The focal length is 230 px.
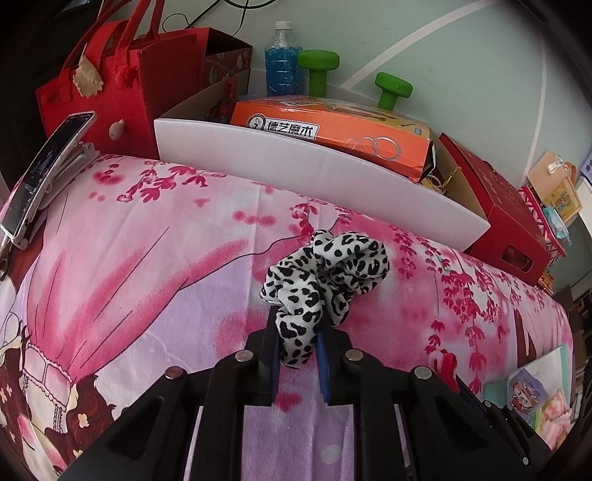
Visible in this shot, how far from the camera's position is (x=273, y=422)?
10.1 centimetres

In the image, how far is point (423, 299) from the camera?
16.8 centimetres

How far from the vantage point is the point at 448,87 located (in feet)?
0.995

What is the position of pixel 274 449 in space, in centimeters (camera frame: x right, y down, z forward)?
(-1.1, 10.8, 9.2)

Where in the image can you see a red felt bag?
[107, 89]

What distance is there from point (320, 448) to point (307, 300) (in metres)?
0.093

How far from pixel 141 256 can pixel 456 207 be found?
29.9 cm

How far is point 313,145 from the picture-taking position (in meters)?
0.189

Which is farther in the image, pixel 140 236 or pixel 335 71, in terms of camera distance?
pixel 335 71

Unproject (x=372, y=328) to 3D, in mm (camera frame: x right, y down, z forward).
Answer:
(54, 51, 146)

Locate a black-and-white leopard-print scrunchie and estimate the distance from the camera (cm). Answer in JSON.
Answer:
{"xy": [329, 274], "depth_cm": 12.9}

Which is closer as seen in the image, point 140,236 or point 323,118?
point 140,236

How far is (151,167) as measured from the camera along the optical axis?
18.8cm

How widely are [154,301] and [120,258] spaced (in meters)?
0.047

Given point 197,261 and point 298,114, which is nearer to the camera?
point 197,261

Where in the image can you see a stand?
(66, 169)

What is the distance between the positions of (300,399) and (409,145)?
222mm

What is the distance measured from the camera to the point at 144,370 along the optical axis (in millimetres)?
98

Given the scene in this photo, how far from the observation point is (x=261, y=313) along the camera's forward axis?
135mm

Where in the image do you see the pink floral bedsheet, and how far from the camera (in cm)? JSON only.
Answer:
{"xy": [148, 259], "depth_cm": 13.5}

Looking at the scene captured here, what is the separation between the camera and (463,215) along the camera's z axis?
206 mm
